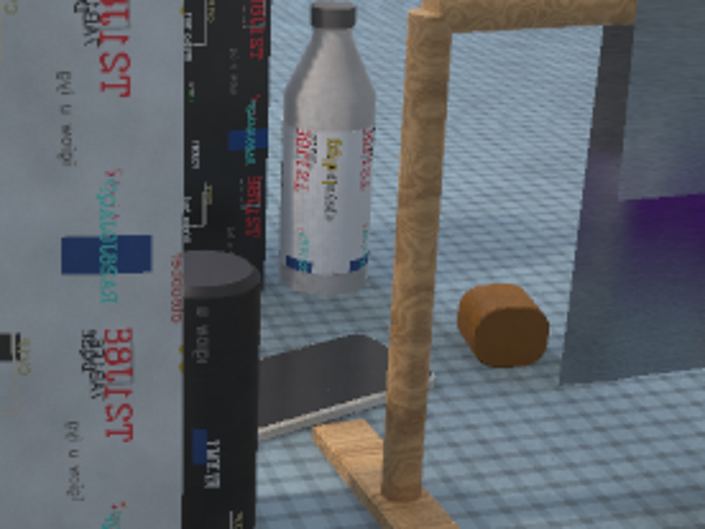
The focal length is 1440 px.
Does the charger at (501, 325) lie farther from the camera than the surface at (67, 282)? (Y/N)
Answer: Y
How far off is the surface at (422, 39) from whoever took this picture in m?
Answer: 0.622 m
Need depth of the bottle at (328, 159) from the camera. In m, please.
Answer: 0.944 m
